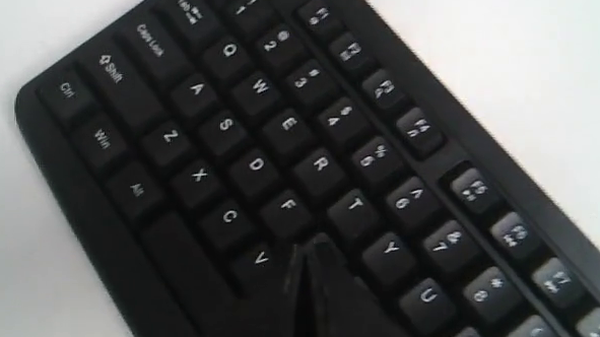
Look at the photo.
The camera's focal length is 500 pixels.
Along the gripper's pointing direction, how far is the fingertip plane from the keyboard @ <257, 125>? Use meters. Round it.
Approximately 0.08 meters.
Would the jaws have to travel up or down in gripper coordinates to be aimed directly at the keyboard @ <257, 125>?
Up.
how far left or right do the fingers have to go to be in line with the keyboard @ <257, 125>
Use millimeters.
Left 15 millimeters.
